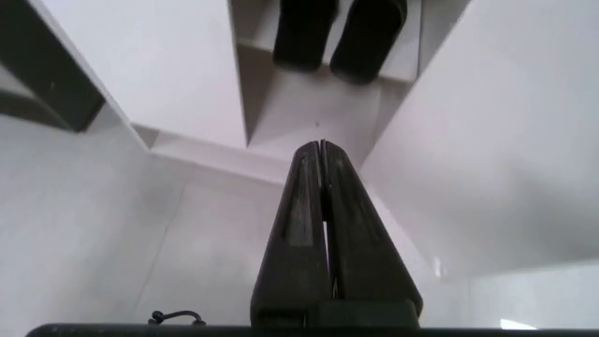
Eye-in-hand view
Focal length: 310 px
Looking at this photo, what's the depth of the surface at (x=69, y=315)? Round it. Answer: The surface at (x=69, y=315) sits about 61 centimetres away.
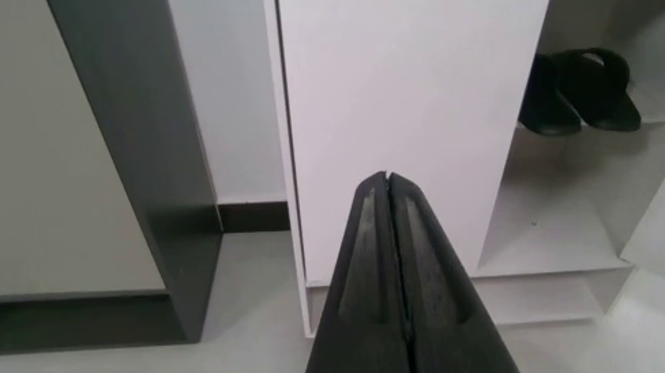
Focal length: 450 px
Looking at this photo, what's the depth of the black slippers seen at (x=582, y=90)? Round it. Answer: The black slippers seen at (x=582, y=90) sits about 52 centimetres away.
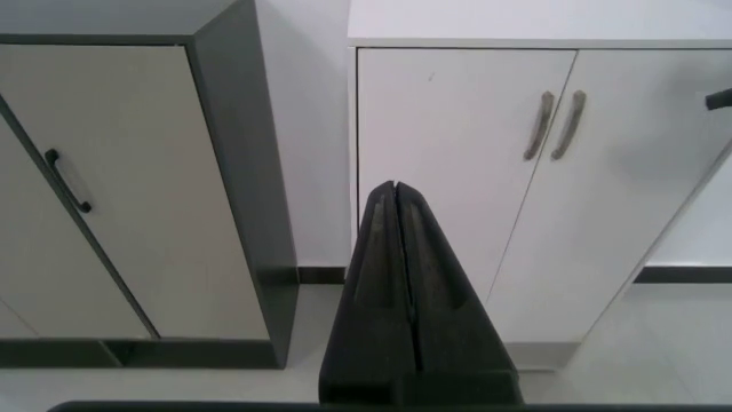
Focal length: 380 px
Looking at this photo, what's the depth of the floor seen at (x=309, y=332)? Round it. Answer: The floor seen at (x=309, y=332) sits about 87 centimetres away.
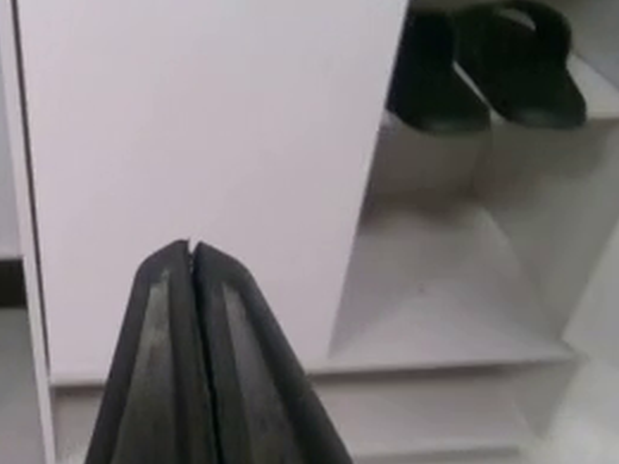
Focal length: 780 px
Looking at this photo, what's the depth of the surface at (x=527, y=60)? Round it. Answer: The surface at (x=527, y=60) sits about 64 centimetres away.
